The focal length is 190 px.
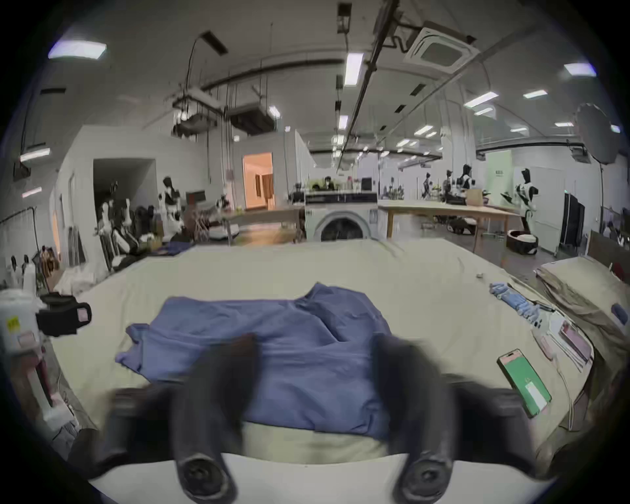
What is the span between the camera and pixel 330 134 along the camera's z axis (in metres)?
7.396

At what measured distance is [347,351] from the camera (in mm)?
299

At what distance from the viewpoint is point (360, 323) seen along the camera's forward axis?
0.362 meters

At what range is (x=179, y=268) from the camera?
2.476 feet

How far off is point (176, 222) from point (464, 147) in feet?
27.785

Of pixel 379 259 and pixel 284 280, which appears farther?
pixel 379 259

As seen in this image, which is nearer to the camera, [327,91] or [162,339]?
[162,339]

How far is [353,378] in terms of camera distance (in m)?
0.244

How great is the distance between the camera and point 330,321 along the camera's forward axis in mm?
374

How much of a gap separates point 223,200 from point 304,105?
6.452 meters

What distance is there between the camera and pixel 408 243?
0.932 m

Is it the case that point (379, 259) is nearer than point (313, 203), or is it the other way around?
point (379, 259)

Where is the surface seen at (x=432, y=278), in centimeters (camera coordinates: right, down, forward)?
(40.5, 9.0, 55.8)

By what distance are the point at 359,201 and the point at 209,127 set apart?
6.118 meters

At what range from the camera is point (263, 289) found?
0.566 metres

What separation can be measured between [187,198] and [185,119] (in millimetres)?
2444

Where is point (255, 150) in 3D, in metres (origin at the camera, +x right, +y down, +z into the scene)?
(-2.085, -3.586, 5.738)

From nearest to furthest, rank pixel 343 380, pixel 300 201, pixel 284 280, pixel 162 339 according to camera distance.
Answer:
pixel 343 380
pixel 162 339
pixel 284 280
pixel 300 201

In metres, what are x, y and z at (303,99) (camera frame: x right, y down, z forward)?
(-0.517, -6.582, 6.283)

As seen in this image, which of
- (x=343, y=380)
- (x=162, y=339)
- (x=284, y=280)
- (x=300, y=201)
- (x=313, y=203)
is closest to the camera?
(x=343, y=380)

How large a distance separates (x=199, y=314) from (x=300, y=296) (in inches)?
11.32

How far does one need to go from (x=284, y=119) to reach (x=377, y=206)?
331.59 inches

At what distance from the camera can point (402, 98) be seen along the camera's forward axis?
225.09 inches
